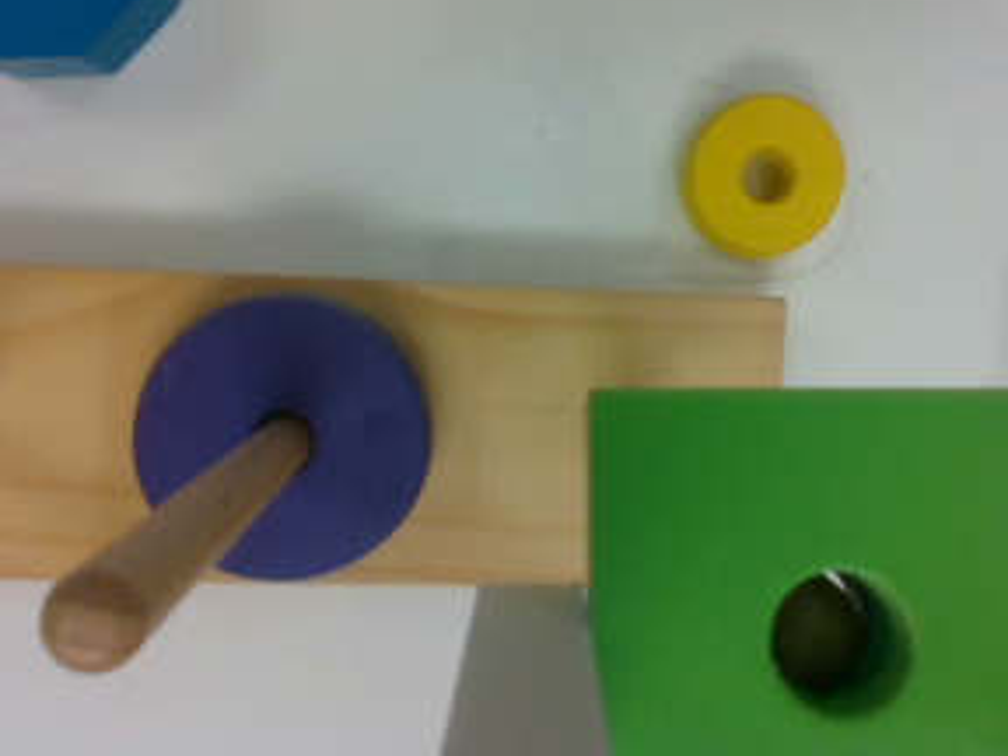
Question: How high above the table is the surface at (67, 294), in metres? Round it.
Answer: 0.02 meters.

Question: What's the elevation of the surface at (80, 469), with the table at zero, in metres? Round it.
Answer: 0.02 meters.

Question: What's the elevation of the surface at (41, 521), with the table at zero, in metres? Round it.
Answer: 0.02 meters.

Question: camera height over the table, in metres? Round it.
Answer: 0.32 meters.

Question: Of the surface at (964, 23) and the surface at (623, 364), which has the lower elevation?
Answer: The surface at (964, 23).

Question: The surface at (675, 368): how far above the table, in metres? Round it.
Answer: 0.02 meters.

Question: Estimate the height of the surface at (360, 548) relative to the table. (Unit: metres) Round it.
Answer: 0.03 meters.

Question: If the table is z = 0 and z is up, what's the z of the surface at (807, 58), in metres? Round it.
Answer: 0.00 meters.

